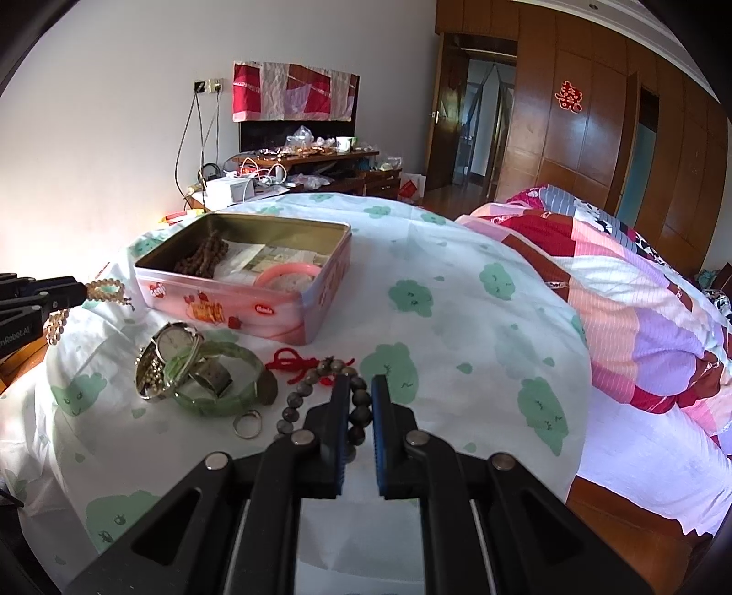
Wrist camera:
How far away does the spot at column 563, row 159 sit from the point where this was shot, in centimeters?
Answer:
183.0 centimeters
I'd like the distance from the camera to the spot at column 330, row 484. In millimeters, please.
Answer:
60 millimeters
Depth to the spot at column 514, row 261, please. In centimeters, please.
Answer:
34.1 centimeters
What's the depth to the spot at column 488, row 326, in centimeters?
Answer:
23.8 centimeters
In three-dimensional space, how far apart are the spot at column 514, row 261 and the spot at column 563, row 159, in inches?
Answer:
105.8 inches
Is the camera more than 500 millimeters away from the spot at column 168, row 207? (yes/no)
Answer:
yes
